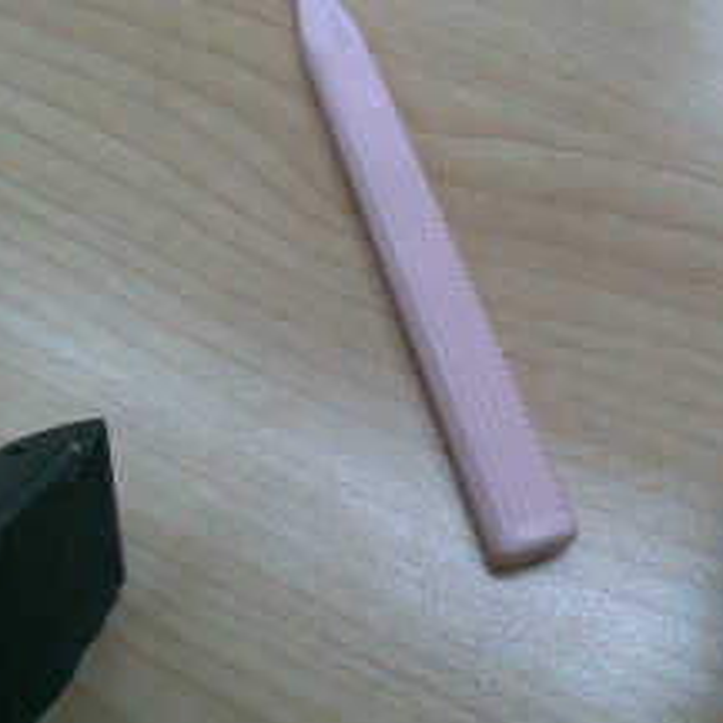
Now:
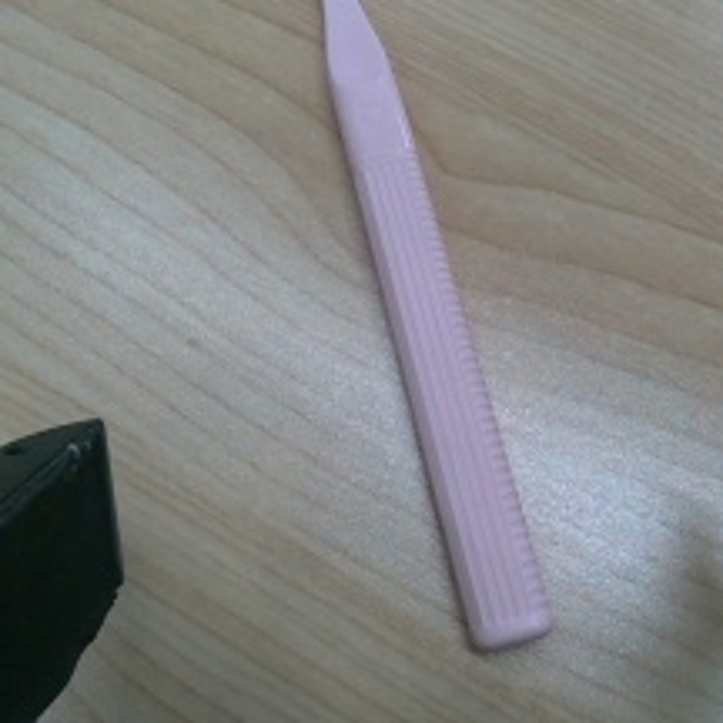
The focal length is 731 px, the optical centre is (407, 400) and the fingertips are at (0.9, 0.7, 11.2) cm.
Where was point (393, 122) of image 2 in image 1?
[369, 80]
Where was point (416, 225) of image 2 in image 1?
[400, 166]
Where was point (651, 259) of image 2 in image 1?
[631, 195]
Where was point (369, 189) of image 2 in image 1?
[350, 137]
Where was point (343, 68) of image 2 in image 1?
[317, 37]
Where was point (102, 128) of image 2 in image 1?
[76, 106]
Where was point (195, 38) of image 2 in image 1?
[169, 29]
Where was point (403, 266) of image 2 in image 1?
[390, 202]
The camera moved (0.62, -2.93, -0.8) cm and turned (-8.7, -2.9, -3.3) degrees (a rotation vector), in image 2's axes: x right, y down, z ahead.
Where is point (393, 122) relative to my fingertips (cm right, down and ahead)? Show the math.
In image 1: (369, 80)
Lens distortion: small
With the camera's turn undone = (369, 80) rotated by (8.7, 2.9, 3.3) degrees = (428, -63)
Disparity in y = -63 - 122 = -185 px
Pixels from centre = -63 - 400 = -463 px
Depth = (focal length * move down - pixels from centre * move ahead) / disparity = (731 * (-2.93) - (-463) * (-0.8)) / (-185) = (-2141.83 - 370.4) / (-185) = -2512.23 / (-185) = 13.6 cm
Right of the camera = (x - centre x) * depth / focal length = (393 - 407) * 13.6 / 731 = -0.3 cm
Down from the camera = (y - centre y) * depth / focal length = (122 - 400) * 13.6 / 731 = -5.2 cm
From the fingertips = (right, down, depth) - fingertips = (-0.3, -5.2, 13.6) - (0.9, 0.7, 11.2) = (-1.2, -5.9, 2.4) cm
Would the fingertips close on that exact spot? no
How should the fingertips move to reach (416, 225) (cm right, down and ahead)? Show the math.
In image 1: (400, 166)
Lens distortion: small
With the camera's turn undone = (400, 166) rotated by (8.7, 2.9, 3.3) degrees = (456, 37)
Disparity in y = 37 - 225 = -188 px
Pixels from centre = 37 - 400 = -363 px
Depth = (focal length * move down - pixels from centre * move ahead) / disparity = (731 * (-2.93) - (-363) * (-0.8)) / (-188) = (-2141.83 - 290.4) / (-188) = -2432.23 / (-188) = 12.9 cm
Right of the camera = (x - centre x) * depth / focal length = (416 - 407) * 12.9 / 731 = 0.2 cm
Down from the camera = (y - centre y) * depth / focal length = (225 - 400) * 12.9 / 731 = -3.1 cm
From the fingertips = (right, down, depth) - fingertips = (0.2, -3.1, 12.9) - (0.9, 0.7, 11.2) = (-0.7, -3.8, 1.7) cm
Would the fingertips close on that exact spot? no
